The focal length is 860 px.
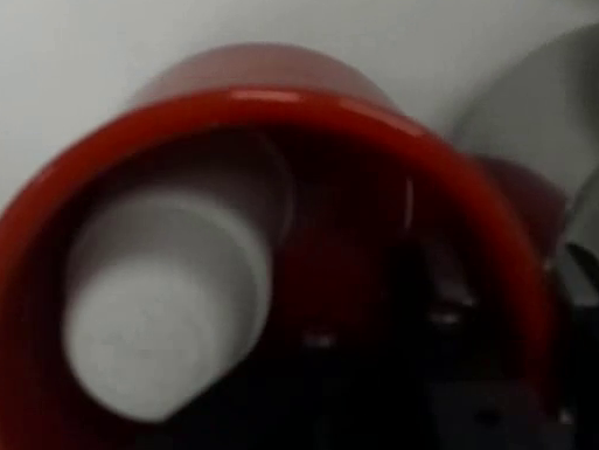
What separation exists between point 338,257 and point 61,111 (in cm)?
7.5

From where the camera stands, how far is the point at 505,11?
0.20m

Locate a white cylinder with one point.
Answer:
[165,303]

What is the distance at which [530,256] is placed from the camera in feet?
0.44

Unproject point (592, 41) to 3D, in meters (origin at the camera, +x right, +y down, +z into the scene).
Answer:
(0.068, -0.042, 0.194)

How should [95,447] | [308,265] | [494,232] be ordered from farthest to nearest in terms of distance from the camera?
1. [308,265]
2. [95,447]
3. [494,232]

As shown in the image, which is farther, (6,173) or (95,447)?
(6,173)

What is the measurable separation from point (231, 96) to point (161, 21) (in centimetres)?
8.8

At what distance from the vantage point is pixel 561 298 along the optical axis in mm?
142

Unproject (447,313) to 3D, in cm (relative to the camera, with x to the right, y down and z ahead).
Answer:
(2.2, 1.3, 12.9)

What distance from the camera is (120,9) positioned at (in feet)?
0.65

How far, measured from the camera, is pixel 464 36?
0.20 metres

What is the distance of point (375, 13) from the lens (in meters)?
0.20

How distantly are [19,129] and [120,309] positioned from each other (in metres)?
0.10

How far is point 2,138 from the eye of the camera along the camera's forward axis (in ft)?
0.68

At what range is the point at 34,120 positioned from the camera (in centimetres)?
20.6

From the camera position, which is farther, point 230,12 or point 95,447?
point 230,12

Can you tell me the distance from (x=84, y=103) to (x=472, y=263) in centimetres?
10.6
